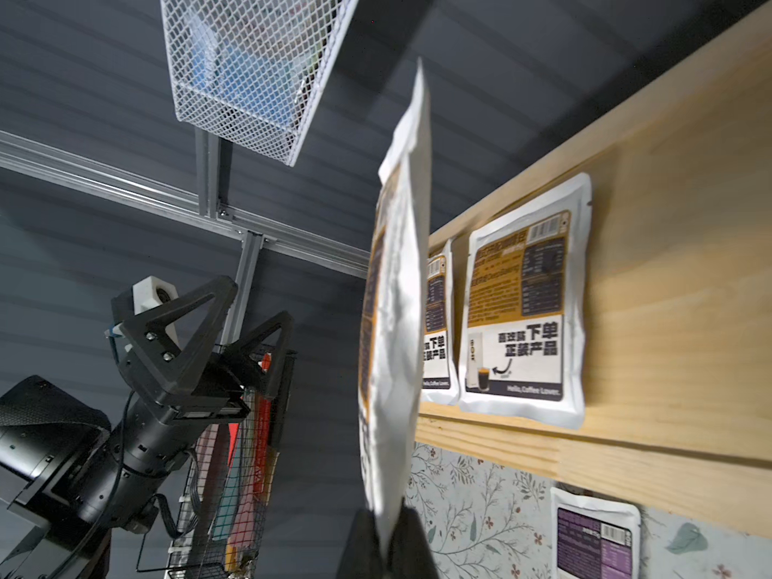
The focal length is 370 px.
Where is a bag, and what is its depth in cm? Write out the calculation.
Location: (524, 281)
Opposite edges: (520, 416), (528, 202)
Apparent size = √((528 - 520)² + (416 - 202)²) = 214 px
Physical size ≈ 12.0 cm
Depth = focal length · physical size / apparent size = 370 · 12.0 / 214 = 20.7 cm
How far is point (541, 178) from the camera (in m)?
0.240
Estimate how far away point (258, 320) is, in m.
0.761
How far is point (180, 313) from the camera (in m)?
0.280
